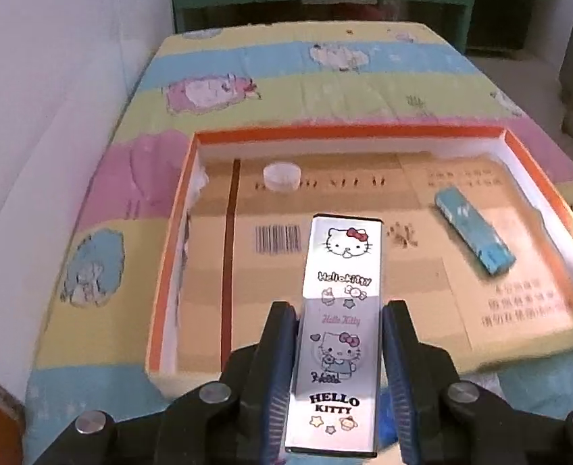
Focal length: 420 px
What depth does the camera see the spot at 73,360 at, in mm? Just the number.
235

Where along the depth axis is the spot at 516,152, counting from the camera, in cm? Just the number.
34.1

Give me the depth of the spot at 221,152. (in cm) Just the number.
37.0

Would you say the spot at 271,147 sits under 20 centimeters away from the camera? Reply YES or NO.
NO

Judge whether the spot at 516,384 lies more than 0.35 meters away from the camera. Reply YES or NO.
NO

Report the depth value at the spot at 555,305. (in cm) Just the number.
24.8

